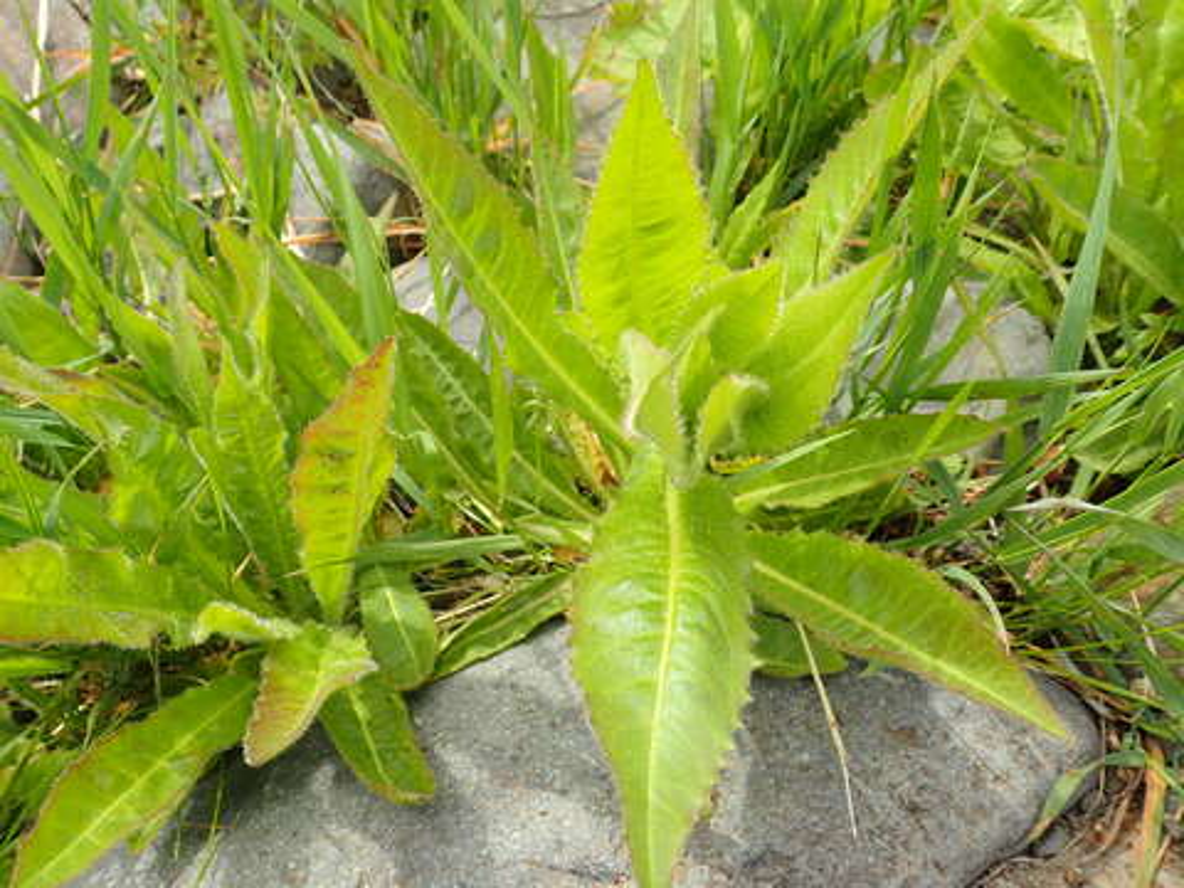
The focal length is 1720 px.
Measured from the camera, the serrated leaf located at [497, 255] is 62.2 cm away.
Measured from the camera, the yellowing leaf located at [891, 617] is 59.1 cm away.
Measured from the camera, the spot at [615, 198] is 61.5 cm away.
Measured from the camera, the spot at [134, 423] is 67.0 cm away.
